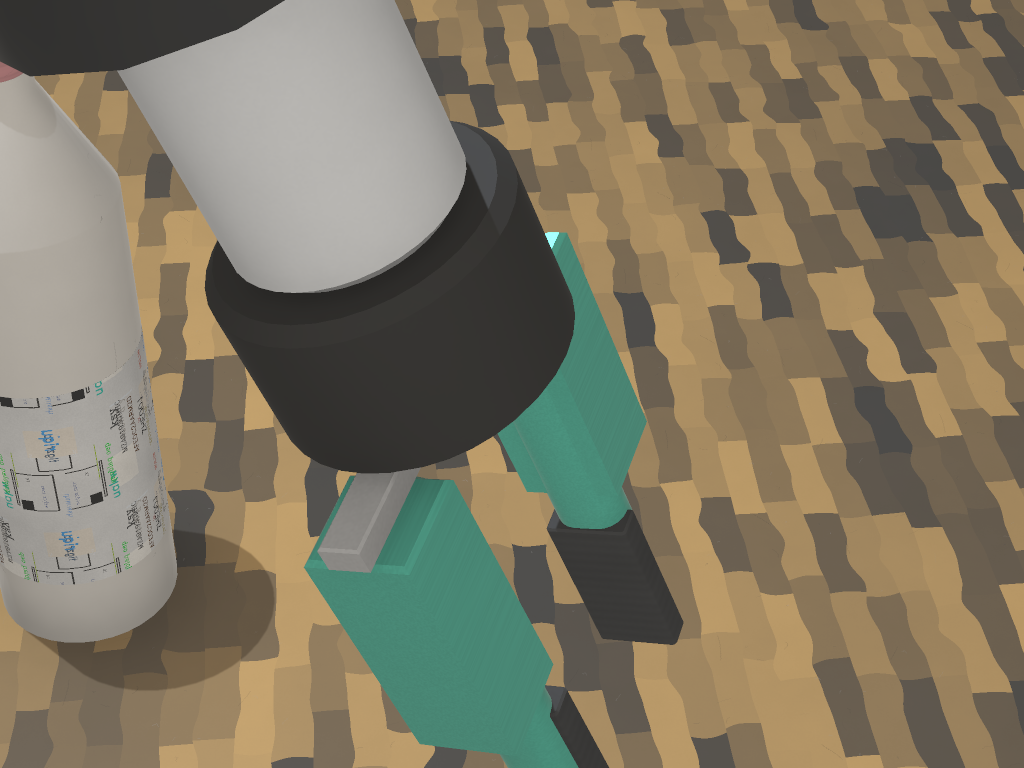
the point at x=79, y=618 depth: 88.8 cm
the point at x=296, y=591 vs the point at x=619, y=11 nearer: The point at x=296, y=591
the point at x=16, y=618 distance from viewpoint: 90.5 cm
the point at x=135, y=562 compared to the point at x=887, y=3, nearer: The point at x=135, y=562
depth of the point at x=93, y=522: 85.3 cm
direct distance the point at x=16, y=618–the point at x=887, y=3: 86.6 cm
